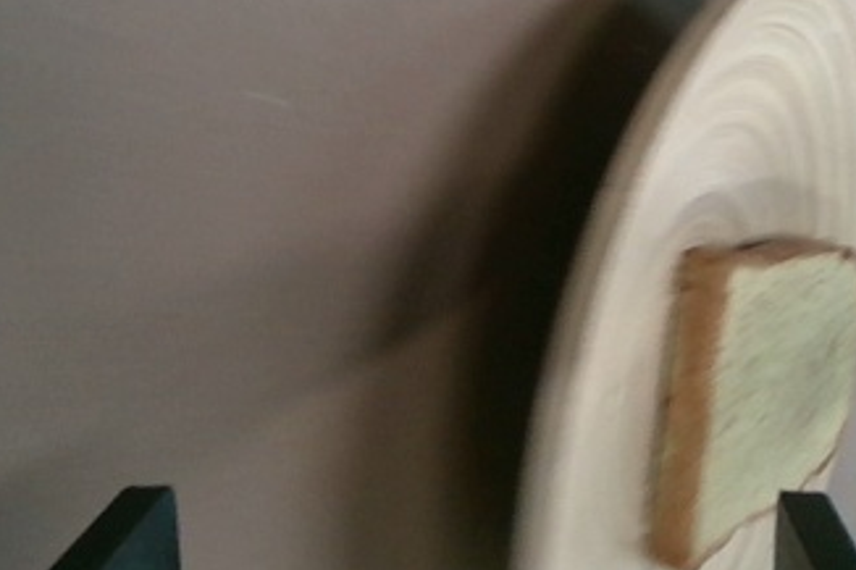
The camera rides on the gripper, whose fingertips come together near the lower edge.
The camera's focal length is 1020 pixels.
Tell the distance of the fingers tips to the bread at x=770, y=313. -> 19.1 cm
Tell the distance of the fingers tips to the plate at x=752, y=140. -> 20.6 cm
